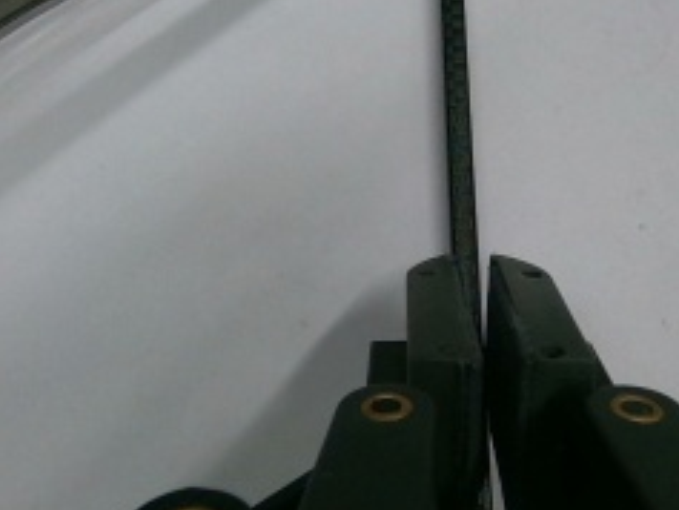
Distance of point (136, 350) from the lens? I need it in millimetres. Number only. 111
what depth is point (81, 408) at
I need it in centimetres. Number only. 10.6
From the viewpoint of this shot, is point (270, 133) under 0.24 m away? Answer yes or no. yes
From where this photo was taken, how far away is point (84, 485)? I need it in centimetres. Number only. 10.1
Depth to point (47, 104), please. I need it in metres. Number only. 0.133
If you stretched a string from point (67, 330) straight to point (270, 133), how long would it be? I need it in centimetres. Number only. 5.4
